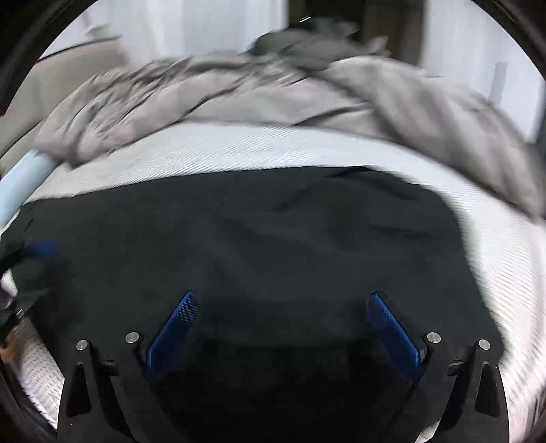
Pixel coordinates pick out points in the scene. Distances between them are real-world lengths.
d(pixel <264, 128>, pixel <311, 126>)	112mm
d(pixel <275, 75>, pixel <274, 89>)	69mm
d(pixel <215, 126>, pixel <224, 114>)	43mm
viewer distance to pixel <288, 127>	459mm
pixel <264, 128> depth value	457mm
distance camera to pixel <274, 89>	446mm
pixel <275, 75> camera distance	457mm
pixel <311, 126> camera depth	451mm
